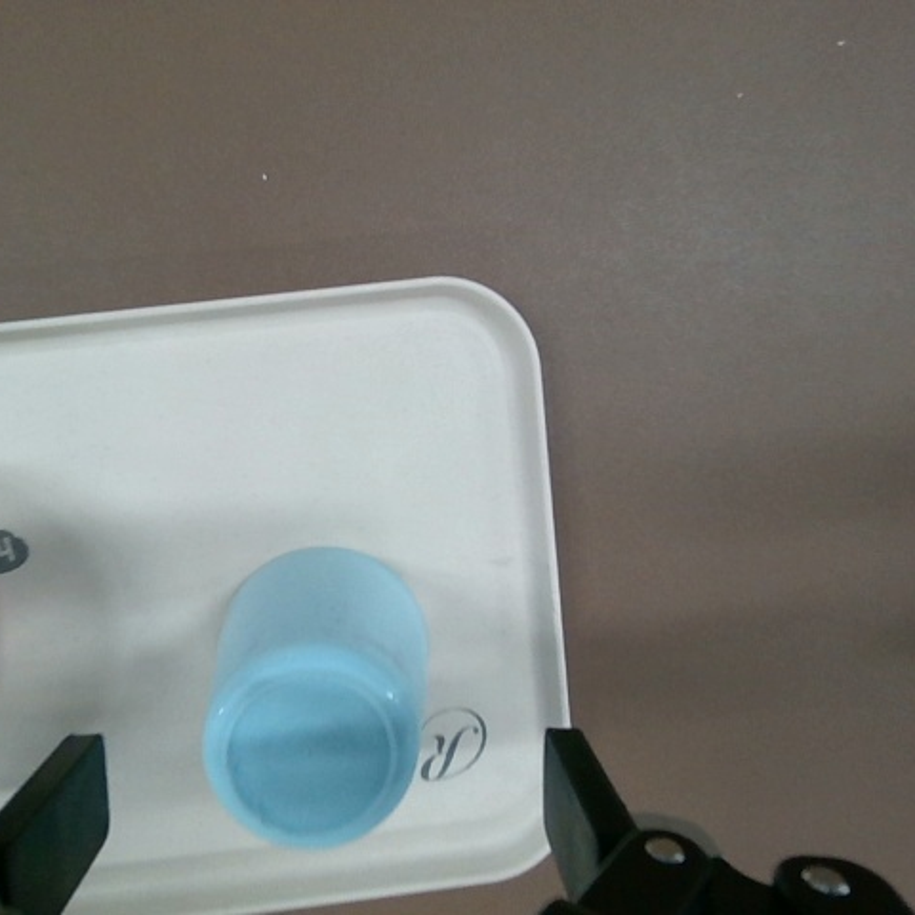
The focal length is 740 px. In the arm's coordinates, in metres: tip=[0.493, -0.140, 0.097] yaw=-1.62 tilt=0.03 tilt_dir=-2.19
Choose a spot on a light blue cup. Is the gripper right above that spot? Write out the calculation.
Light blue cup: pixel (313, 729)
Where the gripper would land: (331, 710)
Error right in the picture ≈ -0.005 m
Error up in the picture ≈ -0.005 m
Picture right, in the arm's axes = (cos(yaw), sin(yaw)) = (cos(-1.62), sin(-1.62)) = (-0.049, -0.999)
Picture up, in the arm's axes = (-sin(yaw), cos(yaw)) = (0.999, -0.049)
Move = error right * picture right + error up * picture up = -0.005 * (-0.049, -0.999) + (-0.005) * (0.999, -0.049) = (-0.005, 0.005) m
New position = tip + move = (0.493, -0.140) + (-0.005, 0.005) = (0.488, -0.135) m
Length of the move = sqrt((-0.005)^2 + 0.005^2) = 0.007 m
Lined up (within 0.02 m)? 0.007 < 0.02, so yes
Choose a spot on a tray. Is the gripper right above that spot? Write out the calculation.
Tray: pixel (122, 458)
Where the gripper would land: (331, 710)
Error right in the picture ≈ -0.075 m
Error up in the picture ≈ 0.055 m
Picture right, in the arm's axes = (cos(yaw), sin(yaw)) = (cos(-1.62), sin(-1.62)) = (-0.049, -0.999)
Picture up, in the arm's axes = (-sin(yaw), cos(yaw)) = (0.999, -0.049)
Move = error right * picture right + error up * picture up = -0.075 * (-0.049, -0.999) + 0.055 * (0.999, -0.049) = (0.059, 0.072) m
New position = tip + move = (0.493, -0.140) + (0.059, 0.072) = (0.552, -0.068) m
Length of the move = sqrt(0.059^2 + 0.072^2) = 0.093 m
Lined up (within 0.02 m)? 0.093 >= 0.02, so no
